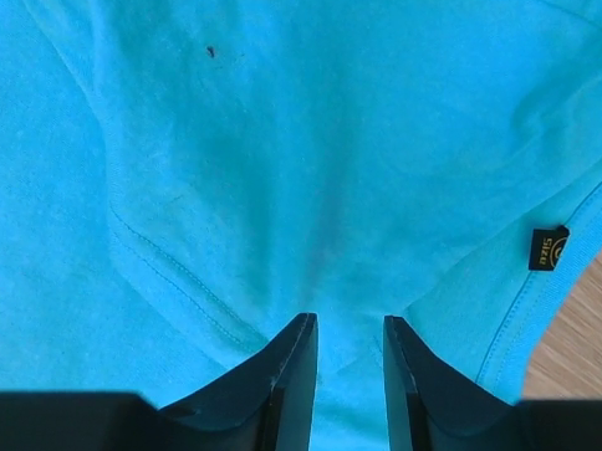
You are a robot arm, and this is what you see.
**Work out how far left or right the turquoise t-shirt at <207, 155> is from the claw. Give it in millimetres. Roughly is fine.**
left 42 mm

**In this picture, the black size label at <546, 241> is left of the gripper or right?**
right

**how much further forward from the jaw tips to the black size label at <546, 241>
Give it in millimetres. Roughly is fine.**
44 mm

